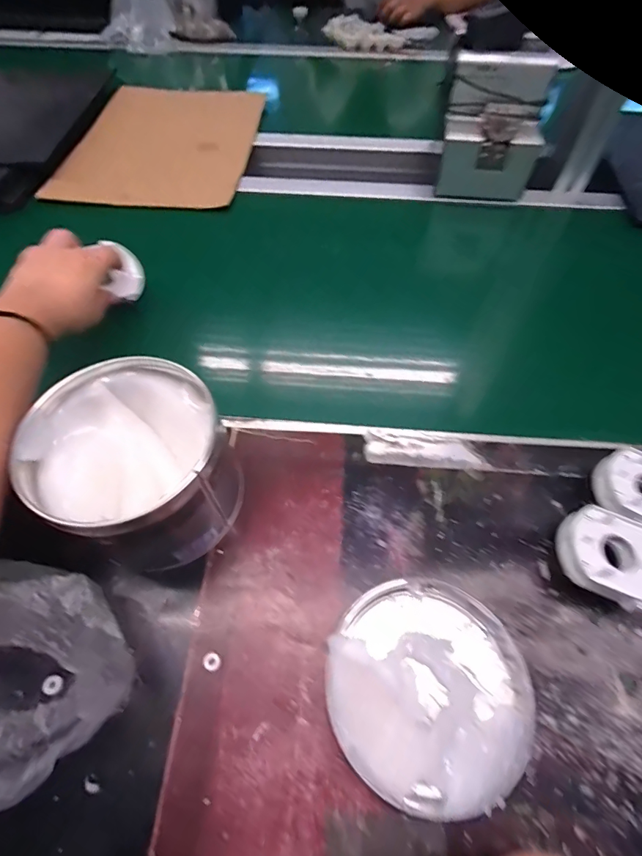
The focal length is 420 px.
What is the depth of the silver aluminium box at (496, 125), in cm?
56.8
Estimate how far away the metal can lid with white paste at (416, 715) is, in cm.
27.4
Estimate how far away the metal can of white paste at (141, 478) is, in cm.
31.0
